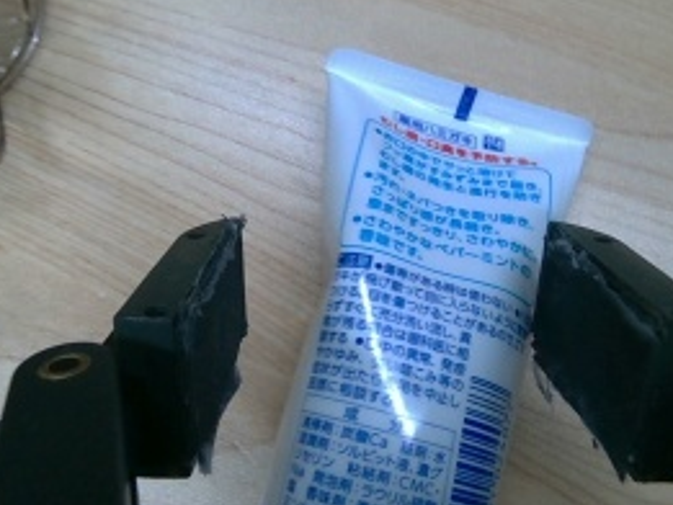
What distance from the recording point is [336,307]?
3.79 inches

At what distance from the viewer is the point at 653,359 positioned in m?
0.069

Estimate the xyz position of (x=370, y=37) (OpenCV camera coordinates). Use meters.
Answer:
(0.009, -0.055, 0.141)

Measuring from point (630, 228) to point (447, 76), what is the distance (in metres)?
0.057

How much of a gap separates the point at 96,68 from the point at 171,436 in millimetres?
105

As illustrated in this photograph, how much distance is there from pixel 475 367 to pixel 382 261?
24mm

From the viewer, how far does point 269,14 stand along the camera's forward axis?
0.469 feet

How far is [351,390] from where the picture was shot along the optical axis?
0.090 metres

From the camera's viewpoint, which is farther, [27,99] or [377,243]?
[27,99]

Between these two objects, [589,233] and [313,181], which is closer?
[589,233]

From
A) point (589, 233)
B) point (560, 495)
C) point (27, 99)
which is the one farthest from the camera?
point (27, 99)

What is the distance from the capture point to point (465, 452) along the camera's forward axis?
90 mm

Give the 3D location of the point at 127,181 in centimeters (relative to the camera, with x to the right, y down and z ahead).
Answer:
(-5.0, -1.7, 13.4)

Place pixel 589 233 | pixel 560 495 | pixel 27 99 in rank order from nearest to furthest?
pixel 589 233
pixel 560 495
pixel 27 99

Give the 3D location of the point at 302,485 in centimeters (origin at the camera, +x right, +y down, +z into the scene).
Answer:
(-0.5, 3.6, 8.7)

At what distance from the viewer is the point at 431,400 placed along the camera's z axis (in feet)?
0.297

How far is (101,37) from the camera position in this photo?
143 millimetres

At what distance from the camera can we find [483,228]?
10.8cm

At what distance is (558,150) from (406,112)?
1.36 inches

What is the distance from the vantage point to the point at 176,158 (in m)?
0.135

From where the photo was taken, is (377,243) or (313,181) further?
(313,181)
